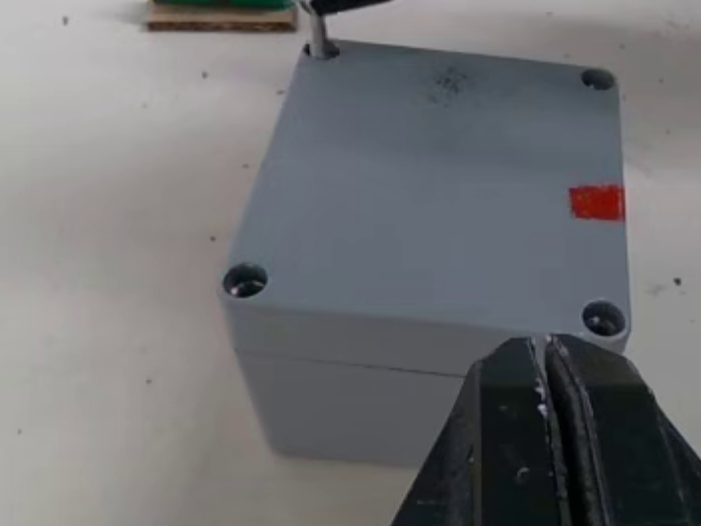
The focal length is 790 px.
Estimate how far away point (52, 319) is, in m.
0.191
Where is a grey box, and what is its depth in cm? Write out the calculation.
Location: (436, 211)
Edges: (234, 240), (628, 277)
Size in pixels = √((628 - 234)² + (277 - 240)²) = 396 px
Actual size ≈ 6.9 cm
Depth = focal length · actual size / size in pixels = 790 · 6.9 / 396 = 13.8 cm
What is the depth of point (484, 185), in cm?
14.9
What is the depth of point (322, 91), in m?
0.162
